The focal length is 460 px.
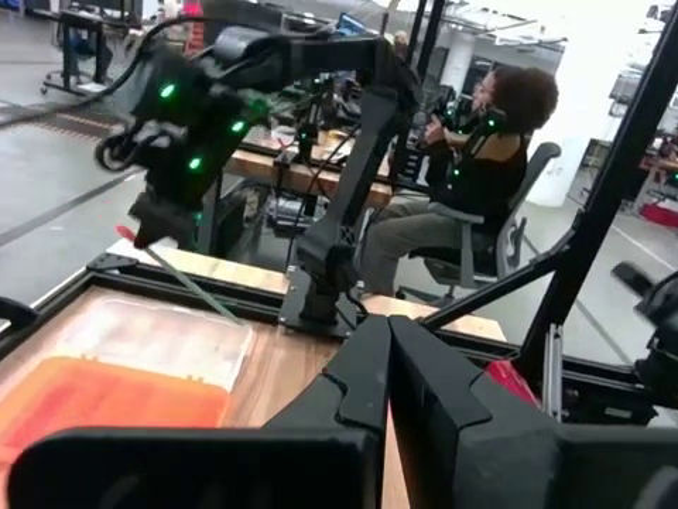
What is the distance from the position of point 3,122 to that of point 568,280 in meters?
5.273

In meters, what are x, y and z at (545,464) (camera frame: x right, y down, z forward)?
(0.018, 0.018, 0.039)

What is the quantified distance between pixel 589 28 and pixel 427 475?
18.783ft

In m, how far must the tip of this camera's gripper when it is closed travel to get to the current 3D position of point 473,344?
0.743

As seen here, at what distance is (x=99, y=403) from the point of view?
0.522m

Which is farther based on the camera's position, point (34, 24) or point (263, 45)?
point (34, 24)

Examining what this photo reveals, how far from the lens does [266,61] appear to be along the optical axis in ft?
1.545

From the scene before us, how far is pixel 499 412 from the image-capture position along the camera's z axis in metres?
0.062

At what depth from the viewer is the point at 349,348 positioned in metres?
0.085

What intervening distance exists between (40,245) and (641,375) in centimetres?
288.8

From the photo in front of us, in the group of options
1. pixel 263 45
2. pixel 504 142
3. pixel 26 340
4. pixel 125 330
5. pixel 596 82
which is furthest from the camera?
pixel 596 82

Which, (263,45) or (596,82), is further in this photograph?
(596,82)

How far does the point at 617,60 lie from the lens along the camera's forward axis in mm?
4655

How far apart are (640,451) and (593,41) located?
5.744 m

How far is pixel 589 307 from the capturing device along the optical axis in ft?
11.040

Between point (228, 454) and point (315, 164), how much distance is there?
1.840m

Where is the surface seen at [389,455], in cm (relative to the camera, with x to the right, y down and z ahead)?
(6.2, 24.8, 55.8)

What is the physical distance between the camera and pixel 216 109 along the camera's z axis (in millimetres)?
459

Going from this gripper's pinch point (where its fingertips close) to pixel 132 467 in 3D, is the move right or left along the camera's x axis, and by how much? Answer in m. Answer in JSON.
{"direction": "left", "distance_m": 0.029}

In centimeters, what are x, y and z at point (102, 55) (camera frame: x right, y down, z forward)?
(-273.9, -230.1, 536.5)

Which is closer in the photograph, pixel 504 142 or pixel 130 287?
pixel 130 287

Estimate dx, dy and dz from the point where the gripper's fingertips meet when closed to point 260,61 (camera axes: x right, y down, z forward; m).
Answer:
(-0.093, -0.216, 0.359)

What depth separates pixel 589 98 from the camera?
15.772 feet

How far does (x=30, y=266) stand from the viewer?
2.409 m

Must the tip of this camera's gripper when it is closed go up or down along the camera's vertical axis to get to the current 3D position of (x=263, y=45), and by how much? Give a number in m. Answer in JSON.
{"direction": "up", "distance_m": 0.233}

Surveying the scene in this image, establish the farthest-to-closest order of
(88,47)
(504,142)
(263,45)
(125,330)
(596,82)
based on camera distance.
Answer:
(88,47)
(596,82)
(504,142)
(125,330)
(263,45)

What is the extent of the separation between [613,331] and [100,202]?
3.711 meters
